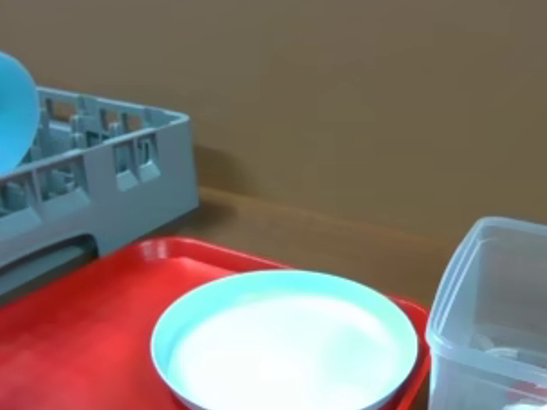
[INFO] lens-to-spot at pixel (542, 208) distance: 54.6 cm.
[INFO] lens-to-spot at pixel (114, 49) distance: 74.5 cm.
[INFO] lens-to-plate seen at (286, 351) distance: 41.9 cm.
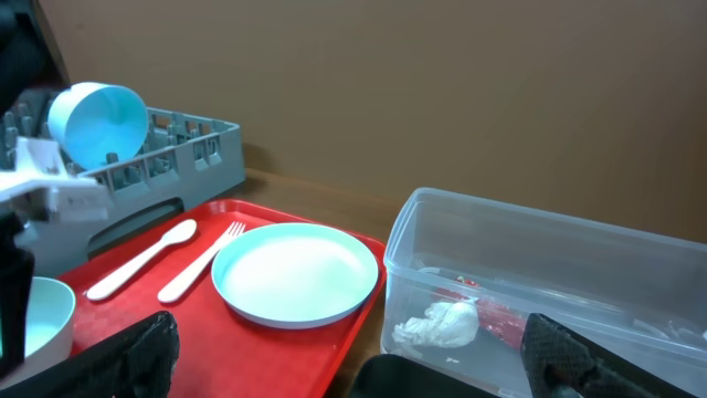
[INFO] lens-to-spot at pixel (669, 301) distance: 38.2 cm.
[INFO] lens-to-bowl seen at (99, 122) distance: 46.7 cm.
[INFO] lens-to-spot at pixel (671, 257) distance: 36.2 cm.
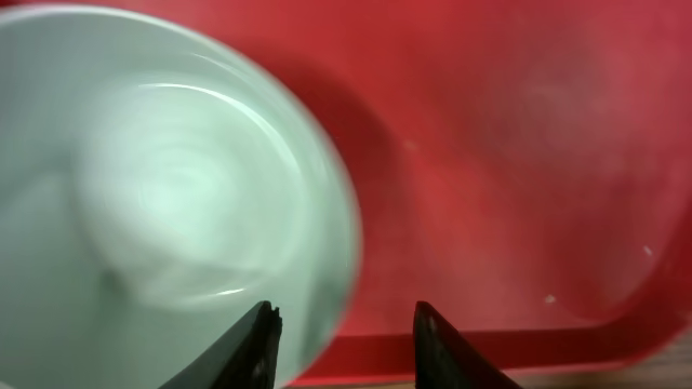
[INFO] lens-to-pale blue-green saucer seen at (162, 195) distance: 13.1 cm.
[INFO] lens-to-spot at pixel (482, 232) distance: 15.5 cm.
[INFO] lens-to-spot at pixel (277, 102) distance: 12.2 cm.
